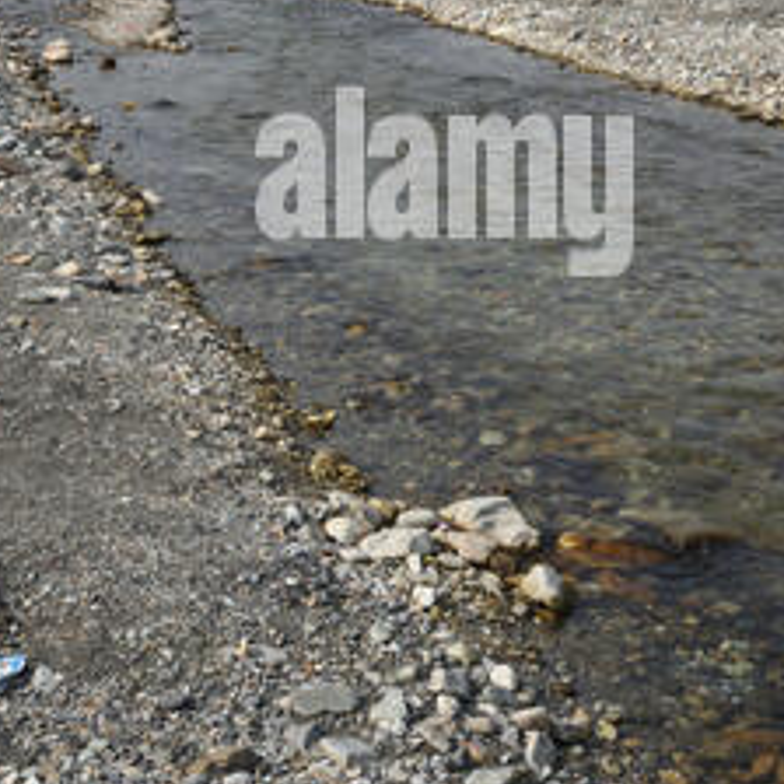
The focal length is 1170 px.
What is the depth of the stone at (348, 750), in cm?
510.5
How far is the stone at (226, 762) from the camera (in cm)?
498.4
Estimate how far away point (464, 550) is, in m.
6.930
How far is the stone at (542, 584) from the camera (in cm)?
652.0
